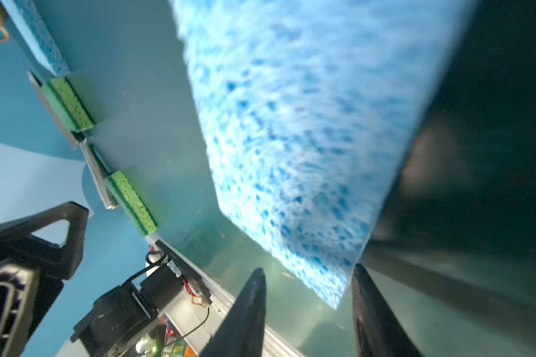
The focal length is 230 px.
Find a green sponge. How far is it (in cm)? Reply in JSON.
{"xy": [118, 185], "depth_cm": 39.2}
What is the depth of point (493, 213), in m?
0.059
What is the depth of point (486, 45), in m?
0.046
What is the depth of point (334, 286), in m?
0.121
